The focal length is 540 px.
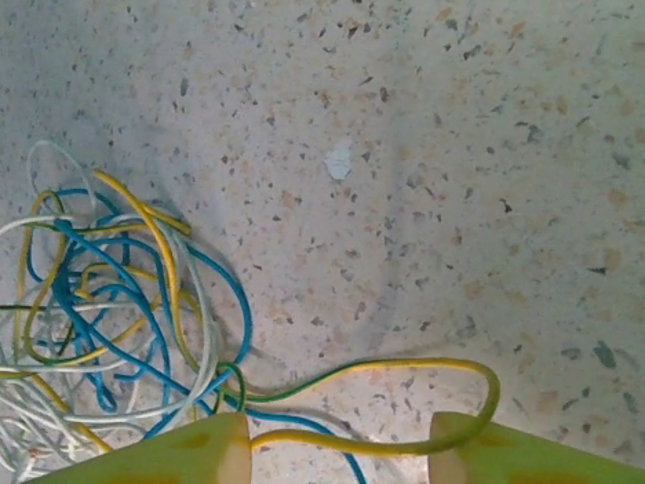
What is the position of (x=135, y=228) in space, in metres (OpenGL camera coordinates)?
(-0.061, 0.005, -0.178)

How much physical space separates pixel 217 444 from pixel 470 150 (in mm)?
77

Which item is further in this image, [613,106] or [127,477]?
[613,106]

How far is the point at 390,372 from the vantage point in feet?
0.42

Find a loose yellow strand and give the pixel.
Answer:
(412, 363)

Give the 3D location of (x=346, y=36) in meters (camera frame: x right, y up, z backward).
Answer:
(0.006, 0.051, -0.132)

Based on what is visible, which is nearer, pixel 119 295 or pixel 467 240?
pixel 467 240

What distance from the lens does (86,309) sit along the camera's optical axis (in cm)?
17.9

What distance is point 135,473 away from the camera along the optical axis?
7.2 centimetres

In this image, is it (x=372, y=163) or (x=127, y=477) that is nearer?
(x=127, y=477)

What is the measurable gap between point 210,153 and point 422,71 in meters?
0.07

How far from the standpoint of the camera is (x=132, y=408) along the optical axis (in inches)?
7.36

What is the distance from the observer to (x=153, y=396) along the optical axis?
180 mm

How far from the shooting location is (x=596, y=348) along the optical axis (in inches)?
3.99

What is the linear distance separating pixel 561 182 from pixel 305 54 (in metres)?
0.07

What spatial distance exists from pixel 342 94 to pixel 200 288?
0.07 m

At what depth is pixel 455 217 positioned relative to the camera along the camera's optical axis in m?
0.12

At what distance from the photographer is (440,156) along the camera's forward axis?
119mm
